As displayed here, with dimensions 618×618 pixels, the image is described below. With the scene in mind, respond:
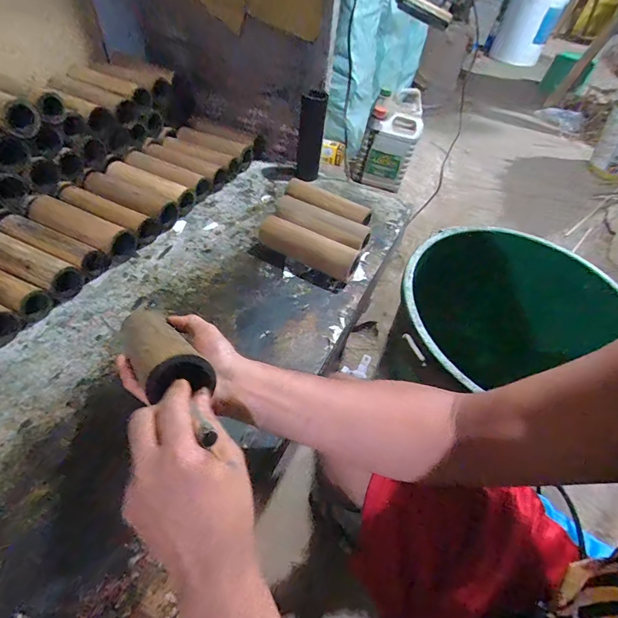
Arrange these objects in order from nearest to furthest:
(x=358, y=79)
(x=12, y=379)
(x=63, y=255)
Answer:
(x=12, y=379) < (x=63, y=255) < (x=358, y=79)

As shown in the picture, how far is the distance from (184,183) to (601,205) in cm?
145.0

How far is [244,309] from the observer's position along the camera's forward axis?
1.874ft

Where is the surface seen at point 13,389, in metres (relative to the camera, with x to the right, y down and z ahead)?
(-0.356, 0.097, 0.448)

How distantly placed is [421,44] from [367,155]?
73.4 centimetres

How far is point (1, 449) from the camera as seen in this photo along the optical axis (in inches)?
15.80

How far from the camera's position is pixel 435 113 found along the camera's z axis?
172.2 centimetres

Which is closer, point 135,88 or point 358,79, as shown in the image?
point 135,88

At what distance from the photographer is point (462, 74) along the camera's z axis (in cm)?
225.7

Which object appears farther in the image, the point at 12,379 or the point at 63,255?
the point at 63,255

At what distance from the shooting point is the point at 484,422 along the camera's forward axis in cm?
32.3

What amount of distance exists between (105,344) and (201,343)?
209 millimetres

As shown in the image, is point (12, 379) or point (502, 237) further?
point (502, 237)

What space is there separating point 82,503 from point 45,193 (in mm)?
523

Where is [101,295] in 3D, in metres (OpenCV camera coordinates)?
(-0.319, -0.021, 0.570)

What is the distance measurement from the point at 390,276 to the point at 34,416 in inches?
39.94

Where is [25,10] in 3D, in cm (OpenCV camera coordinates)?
(-51.6, -54.3, 67.6)

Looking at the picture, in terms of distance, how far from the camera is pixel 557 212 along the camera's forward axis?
1.366 meters

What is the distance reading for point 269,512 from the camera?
33.57 inches

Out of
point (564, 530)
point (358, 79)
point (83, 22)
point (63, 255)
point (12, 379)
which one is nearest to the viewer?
point (564, 530)

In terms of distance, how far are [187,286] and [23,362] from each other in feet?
0.774

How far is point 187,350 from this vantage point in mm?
318

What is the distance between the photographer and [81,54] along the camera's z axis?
76.8cm
